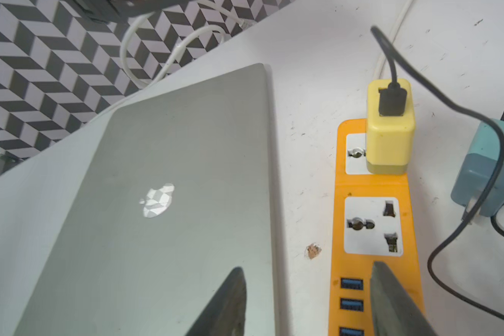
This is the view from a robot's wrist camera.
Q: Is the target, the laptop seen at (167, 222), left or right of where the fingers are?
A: I'd say left.
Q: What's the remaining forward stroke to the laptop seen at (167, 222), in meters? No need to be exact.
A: 0.10 meters.
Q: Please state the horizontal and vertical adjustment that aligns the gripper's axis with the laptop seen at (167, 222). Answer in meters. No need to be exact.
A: You'd move 0.11 meters left and 0.08 meters down.
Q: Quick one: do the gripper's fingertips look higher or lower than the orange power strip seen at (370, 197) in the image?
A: The gripper's fingertips are lower in the image.
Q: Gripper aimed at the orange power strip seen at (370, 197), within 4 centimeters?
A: Nope
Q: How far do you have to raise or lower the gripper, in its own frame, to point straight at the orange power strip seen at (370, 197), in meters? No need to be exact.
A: Move 0.02 meters down.
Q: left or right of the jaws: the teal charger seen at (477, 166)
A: The answer is right.
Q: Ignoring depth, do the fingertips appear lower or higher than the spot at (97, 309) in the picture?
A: In the picture, the fingertips appear higher than the spot at (97, 309).
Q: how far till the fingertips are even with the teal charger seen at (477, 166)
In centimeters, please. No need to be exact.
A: Estimated 7 centimeters.
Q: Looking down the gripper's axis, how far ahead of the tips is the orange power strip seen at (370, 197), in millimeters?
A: About 66 millimeters along the axis.
